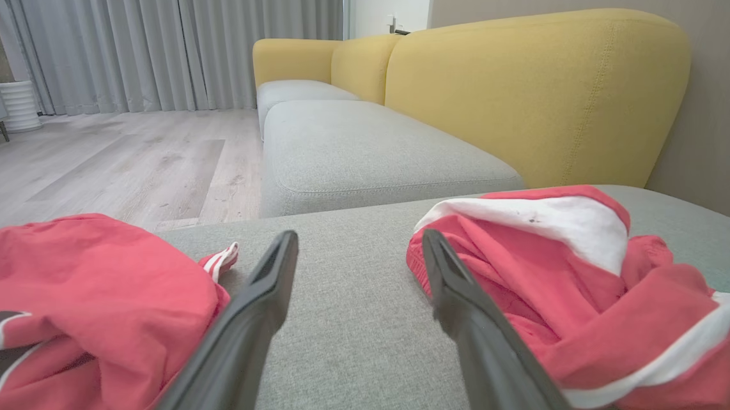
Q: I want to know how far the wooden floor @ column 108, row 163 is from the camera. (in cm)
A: 161.8 centimetres
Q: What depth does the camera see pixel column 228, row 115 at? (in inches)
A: 114.7 inches
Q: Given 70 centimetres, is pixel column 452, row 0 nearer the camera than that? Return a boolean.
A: False
